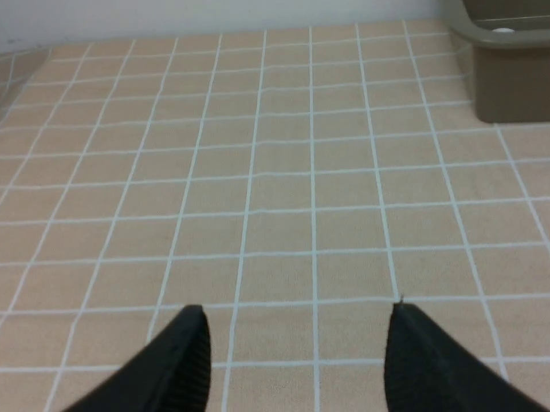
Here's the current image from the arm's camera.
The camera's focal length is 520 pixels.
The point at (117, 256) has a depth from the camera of 35.1 cm.
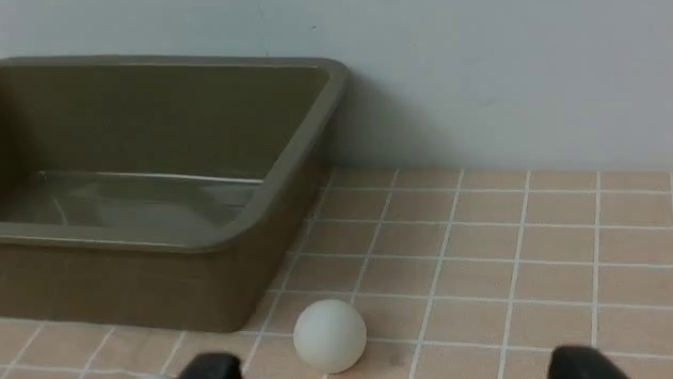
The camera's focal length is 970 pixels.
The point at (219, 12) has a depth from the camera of 68.8 cm.
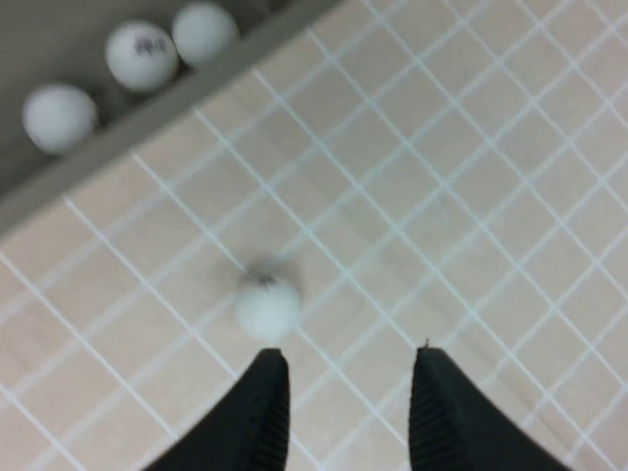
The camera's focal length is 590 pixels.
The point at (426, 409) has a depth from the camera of 10.2 cm.
